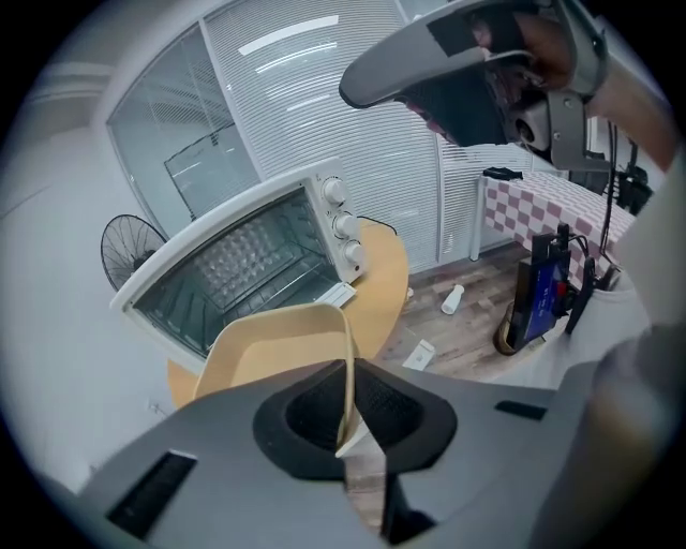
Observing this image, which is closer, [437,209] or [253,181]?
[253,181]

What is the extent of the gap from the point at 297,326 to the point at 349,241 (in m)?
0.201

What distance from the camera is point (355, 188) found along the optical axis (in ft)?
2.998

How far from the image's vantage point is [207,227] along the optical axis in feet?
0.513

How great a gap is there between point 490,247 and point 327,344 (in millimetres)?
1851

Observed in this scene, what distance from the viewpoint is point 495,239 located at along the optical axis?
1.221 meters

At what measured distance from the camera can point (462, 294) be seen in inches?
41.66

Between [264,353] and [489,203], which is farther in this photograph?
[489,203]

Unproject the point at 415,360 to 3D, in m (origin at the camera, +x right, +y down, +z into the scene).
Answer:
(0.109, 0.134, 0.227)

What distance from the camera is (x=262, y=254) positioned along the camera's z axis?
44.5 centimetres

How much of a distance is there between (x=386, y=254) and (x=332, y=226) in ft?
0.718

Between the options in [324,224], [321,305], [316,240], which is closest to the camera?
[321,305]

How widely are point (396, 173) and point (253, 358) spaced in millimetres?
1099

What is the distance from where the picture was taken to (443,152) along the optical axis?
2.575ft

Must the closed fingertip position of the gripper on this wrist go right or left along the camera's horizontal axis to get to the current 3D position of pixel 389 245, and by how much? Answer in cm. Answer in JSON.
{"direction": "right", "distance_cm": 12.5}

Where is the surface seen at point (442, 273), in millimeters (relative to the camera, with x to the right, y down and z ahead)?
(818, -21, 1264)

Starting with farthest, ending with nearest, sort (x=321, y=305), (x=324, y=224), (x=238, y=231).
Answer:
(x=238, y=231), (x=324, y=224), (x=321, y=305)

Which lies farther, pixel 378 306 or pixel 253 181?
pixel 253 181

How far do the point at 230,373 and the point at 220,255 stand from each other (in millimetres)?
337

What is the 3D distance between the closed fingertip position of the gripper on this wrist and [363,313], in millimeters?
208

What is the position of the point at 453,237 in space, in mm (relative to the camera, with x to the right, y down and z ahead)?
(888, -322, 1174)

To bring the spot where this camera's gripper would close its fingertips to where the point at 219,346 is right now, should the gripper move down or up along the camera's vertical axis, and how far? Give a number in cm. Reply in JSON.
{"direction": "down", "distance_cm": 3.0}

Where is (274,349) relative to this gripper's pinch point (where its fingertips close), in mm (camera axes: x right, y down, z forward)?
(-90, 30, 57)

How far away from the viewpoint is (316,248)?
1.132 ft

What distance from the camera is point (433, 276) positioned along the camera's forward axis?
4.189ft

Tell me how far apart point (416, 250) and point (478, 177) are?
74.4 centimetres

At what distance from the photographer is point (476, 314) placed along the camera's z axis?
905 millimetres
